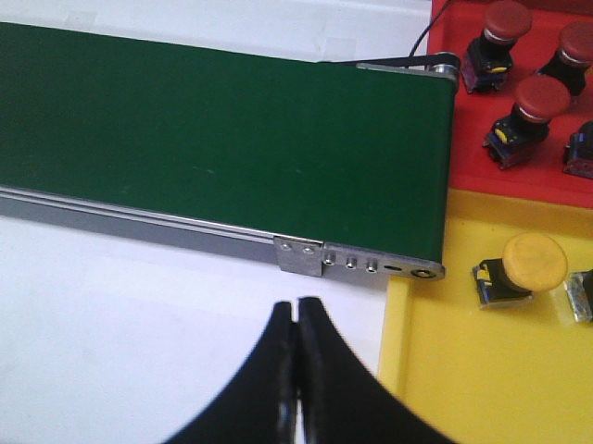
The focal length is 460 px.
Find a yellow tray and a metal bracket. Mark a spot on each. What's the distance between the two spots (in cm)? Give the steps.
Yellow tray: pixel (503, 375), depth ≈ 32.7 cm
Metal bracket: pixel (299, 254), depth ≈ 32.4 cm
Difference in the image plane ≈ 16.8 cm
Depth difference = 32.7 − 32.4 = 0.3 cm
Straight-line distance = √(difference in the image plane² + depth difference²) = √(16.8² + 0.3²) = 16.8 cm
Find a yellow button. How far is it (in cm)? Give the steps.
Location: (534, 261)
Opposite edges: (534, 233), (534, 290)
Span in the image = 290 − 233 = 57 px
True span ≈ 3.6 cm
Distance from the camera = focal length × true span / span in the image = 460 × 3.6 / 57 = 29.1 cm
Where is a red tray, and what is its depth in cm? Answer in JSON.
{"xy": [538, 179], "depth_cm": 38.6}
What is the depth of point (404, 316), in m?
0.321
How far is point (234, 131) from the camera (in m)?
0.340
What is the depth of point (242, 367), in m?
0.082
